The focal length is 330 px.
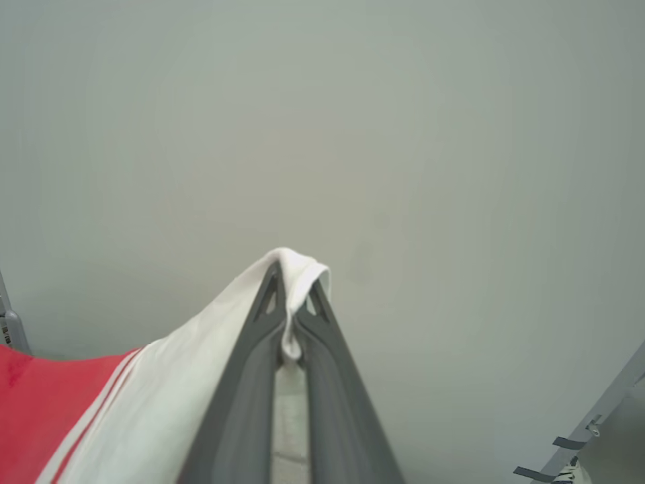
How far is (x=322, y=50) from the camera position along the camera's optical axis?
1.270 feet

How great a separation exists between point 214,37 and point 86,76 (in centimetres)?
22.2

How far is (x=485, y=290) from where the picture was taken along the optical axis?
1.509ft

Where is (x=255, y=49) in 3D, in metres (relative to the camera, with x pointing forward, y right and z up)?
(0.397, -0.082, 0.238)

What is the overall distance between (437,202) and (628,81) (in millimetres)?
212

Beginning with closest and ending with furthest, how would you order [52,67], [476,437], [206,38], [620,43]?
1. [620,43]
2. [206,38]
3. [52,67]
4. [476,437]

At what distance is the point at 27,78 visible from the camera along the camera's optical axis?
0.462 meters

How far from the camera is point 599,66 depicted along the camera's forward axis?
0.349 meters

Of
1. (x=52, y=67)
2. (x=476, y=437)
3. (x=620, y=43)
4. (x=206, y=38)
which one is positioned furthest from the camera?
(x=476, y=437)

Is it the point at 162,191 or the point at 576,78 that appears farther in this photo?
the point at 162,191

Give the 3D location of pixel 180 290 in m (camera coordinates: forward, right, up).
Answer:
(0.566, -0.254, -0.088)

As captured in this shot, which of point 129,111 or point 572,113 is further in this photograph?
point 129,111

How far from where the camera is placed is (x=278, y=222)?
0.478 m

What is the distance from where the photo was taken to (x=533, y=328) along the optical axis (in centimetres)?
46.9

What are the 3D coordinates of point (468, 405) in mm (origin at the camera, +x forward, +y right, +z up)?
(542, 225, -254)

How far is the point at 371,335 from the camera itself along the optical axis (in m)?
0.523

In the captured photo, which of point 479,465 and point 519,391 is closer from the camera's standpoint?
point 519,391

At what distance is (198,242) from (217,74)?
0.252m

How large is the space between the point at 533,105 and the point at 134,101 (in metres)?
0.505

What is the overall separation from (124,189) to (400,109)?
43.5cm

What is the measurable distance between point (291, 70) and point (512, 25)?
23.4 cm

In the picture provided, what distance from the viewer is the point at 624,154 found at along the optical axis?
37.5 cm

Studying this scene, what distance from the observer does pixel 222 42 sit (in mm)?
399
